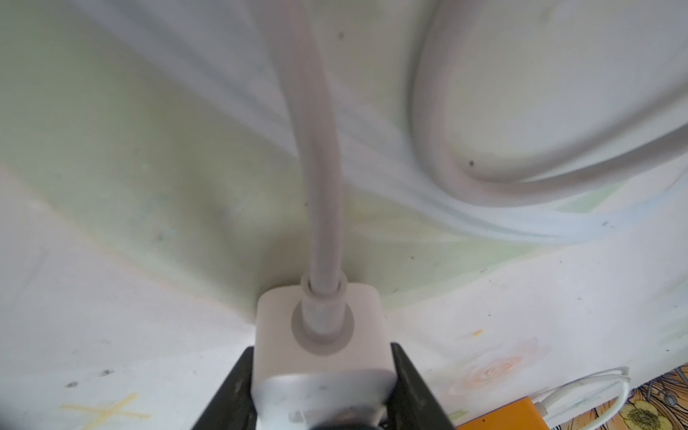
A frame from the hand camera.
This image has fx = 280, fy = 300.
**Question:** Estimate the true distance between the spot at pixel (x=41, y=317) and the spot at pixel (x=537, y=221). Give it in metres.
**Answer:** 0.161 m

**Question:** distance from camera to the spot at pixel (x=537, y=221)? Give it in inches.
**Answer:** 4.5 in

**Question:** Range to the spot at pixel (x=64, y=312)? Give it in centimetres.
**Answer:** 7.2 cm

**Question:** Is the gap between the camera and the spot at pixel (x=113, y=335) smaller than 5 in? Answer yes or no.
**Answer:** yes

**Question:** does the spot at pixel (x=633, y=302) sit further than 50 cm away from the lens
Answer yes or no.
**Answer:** no

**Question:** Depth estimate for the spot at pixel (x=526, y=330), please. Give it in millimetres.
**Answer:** 193 mm

